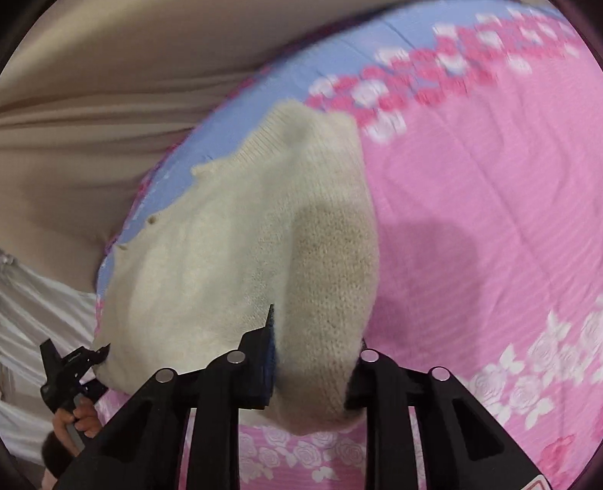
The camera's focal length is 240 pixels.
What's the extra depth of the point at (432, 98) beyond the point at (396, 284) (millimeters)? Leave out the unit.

24

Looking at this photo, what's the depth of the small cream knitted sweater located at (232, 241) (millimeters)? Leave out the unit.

196

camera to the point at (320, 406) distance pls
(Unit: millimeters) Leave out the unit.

71

